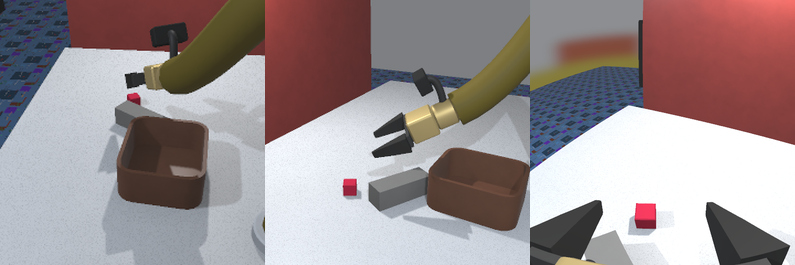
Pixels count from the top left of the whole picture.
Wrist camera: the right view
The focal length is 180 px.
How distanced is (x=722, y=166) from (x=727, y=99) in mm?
268

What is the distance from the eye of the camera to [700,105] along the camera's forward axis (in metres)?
0.550

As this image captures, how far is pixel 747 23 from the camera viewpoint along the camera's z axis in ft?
1.208

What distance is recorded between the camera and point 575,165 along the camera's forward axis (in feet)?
0.984

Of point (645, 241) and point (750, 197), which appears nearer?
point (645, 241)

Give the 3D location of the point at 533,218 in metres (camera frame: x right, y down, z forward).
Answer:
(-0.192, 0.127, 0.192)

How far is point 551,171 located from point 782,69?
23.43 inches

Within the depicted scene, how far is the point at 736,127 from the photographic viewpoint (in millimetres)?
527

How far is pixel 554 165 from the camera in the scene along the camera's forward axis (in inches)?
11.68

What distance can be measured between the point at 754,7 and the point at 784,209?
1.542 ft

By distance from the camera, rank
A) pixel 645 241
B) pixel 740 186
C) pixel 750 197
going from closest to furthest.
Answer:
pixel 645 241 < pixel 750 197 < pixel 740 186

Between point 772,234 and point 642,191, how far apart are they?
0.202 metres

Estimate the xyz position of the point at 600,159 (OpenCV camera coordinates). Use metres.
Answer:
(-0.118, 0.051, 0.318)

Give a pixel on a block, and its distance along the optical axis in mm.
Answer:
[645,216], 193 mm

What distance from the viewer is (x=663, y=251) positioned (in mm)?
175

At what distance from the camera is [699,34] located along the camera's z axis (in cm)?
44.3

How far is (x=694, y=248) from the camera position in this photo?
177 mm
